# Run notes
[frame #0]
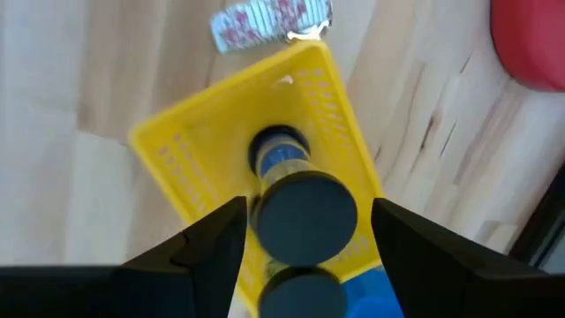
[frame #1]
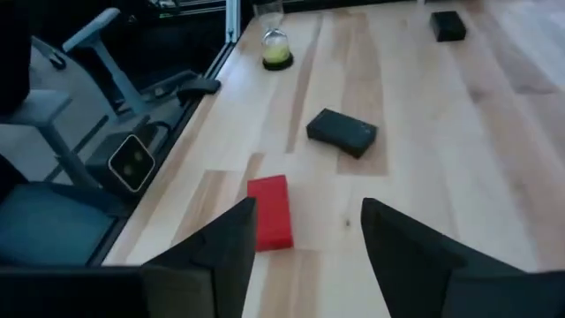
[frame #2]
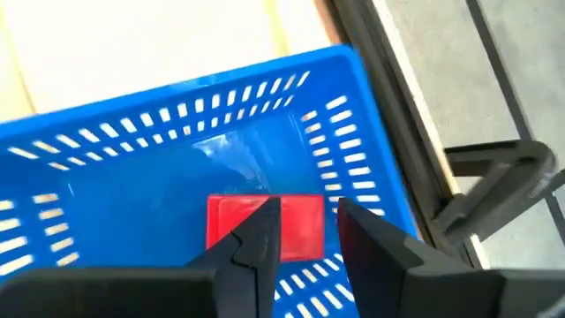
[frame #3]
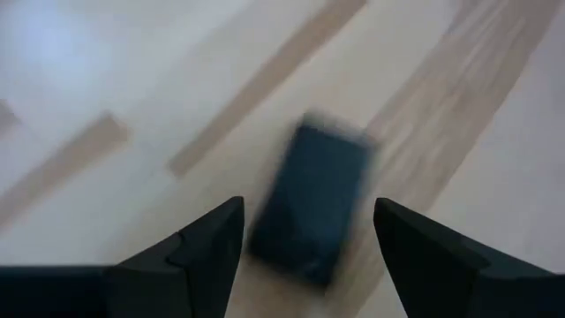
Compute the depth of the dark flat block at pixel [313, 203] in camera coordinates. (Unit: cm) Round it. 11cm
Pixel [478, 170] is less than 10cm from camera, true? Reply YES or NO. NO
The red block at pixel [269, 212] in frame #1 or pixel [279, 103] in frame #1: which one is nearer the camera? The red block at pixel [269, 212] in frame #1
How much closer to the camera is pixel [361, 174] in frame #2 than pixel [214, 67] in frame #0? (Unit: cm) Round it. 5cm
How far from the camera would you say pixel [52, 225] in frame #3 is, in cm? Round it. 11cm
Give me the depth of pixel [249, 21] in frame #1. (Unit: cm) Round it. 56cm
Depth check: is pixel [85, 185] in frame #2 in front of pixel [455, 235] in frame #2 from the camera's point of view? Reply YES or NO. YES
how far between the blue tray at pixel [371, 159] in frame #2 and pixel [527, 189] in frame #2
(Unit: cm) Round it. 10cm
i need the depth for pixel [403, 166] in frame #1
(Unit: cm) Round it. 25cm
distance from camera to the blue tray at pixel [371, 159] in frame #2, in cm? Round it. 14cm
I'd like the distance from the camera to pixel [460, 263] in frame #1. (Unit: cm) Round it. 6cm
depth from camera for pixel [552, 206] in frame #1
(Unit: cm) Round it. 21cm
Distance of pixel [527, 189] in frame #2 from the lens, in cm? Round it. 16cm
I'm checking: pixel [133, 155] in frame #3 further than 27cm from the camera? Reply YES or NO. NO
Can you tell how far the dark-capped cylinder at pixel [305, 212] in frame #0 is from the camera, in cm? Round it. 12cm
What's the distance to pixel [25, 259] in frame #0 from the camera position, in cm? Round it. 22cm
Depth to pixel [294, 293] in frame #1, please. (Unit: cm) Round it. 20cm
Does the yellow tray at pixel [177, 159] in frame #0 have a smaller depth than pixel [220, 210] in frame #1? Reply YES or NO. YES
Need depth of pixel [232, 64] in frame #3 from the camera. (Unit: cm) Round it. 14cm
